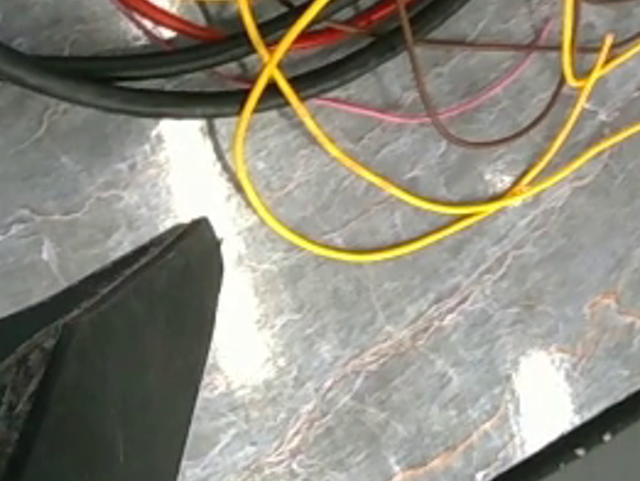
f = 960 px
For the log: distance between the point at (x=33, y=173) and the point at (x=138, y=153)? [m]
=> about 0.02 m
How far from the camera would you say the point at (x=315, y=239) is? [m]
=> about 0.25 m
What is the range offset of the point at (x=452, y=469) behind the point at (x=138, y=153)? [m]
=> about 0.07 m
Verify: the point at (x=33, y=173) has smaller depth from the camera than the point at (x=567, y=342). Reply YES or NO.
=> YES
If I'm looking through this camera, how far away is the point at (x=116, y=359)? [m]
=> about 0.12 m
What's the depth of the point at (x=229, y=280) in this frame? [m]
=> about 0.25 m
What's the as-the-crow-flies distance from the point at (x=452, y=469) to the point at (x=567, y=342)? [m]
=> about 0.05 m
